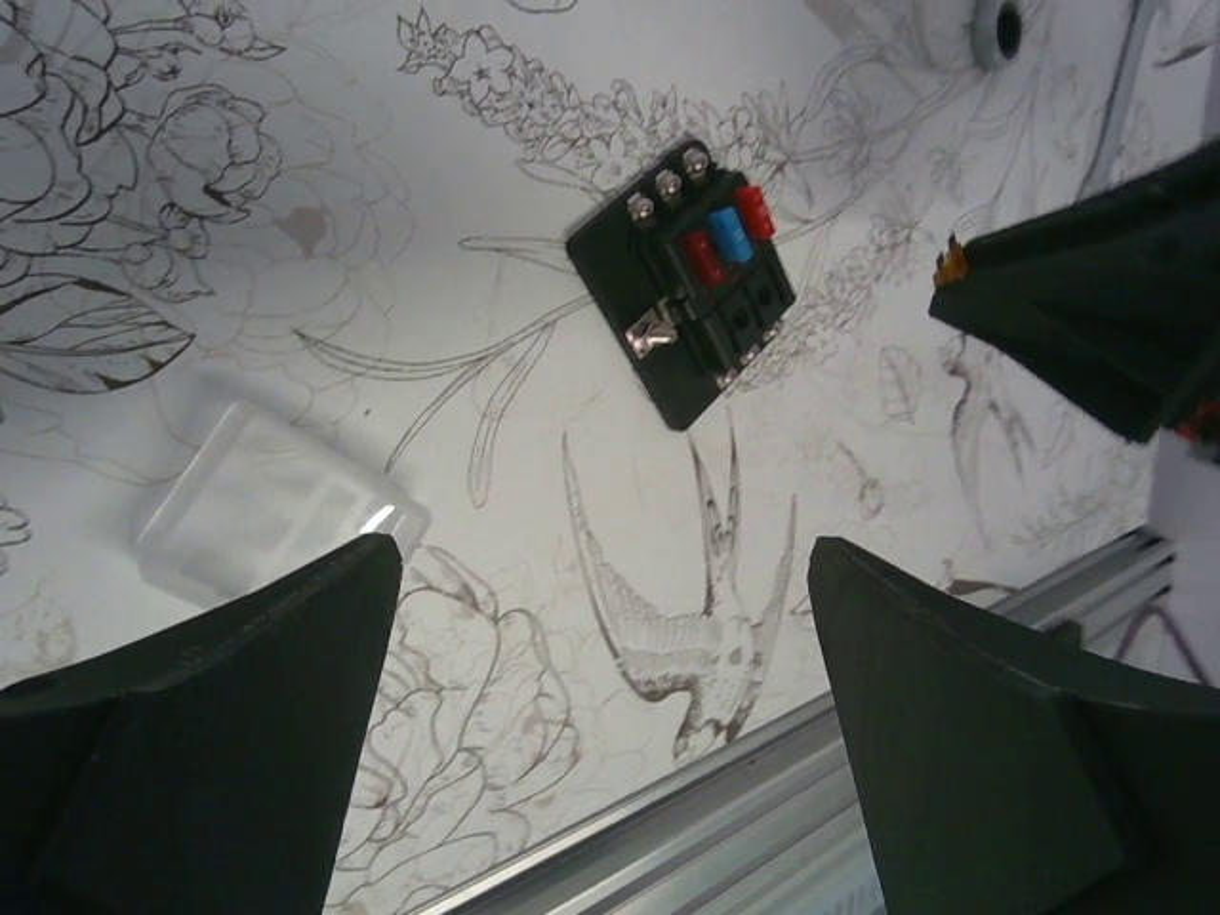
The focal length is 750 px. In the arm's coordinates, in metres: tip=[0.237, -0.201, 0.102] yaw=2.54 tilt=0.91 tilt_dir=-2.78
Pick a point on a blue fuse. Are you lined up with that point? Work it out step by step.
Blue fuse: at (731, 237)
Spot straight below the gripper: (402, 474)
Offset right in the picture ≈ 0.107 m
Offset up in the picture ≈ 0.074 m
Picture right, in the arm's axes = (cos(yaw), sin(yaw)) = (cos(2.54), sin(2.54)) = (-0.824, 0.566)
Picture up, in the arm's axes = (-sin(yaw), cos(yaw)) = (-0.566, -0.824)
Move = offset right × picture right + offset up × picture up = 0.107 × (-0.824, 0.566) + 0.074 × (-0.566, -0.824) = (-0.130, 0.000) m
New position = tip + move = (0.237, -0.201) + (-0.130, 0.000) = (0.107, -0.201) m
Distance to move = √((-0.130)² + 0.000²) = 0.130 m
Lined up (within 0.02 m)? 0.130 ≥ 0.02, so no
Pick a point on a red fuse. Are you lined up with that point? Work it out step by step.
Red fuse: at (752, 204)
Spot straight below the gripper: (402, 474)
Offset right in the picture ≈ 0.117 m
Offset up in the picture ≈ 0.085 m
Picture right, in the arm's axes = (cos(yaw), sin(yaw)) = (cos(2.54), sin(2.54)) = (-0.824, 0.566)
Picture up, in the arm's axes = (-sin(yaw), cos(yaw)) = (-0.566, -0.824)
Move = offset right × picture right + offset up × picture up = 0.117 × (-0.824, 0.566) + 0.085 × (-0.566, -0.824) = (-0.145, -0.004) m
New position = tip + move = (0.237, -0.201) + (-0.145, -0.004) = (0.092, -0.205) m
Distance to move = √((-0.145)² + (-0.004)²) = 0.145 m
Lined up (within 0.02 m)? 0.145 ≥ 0.02, so no
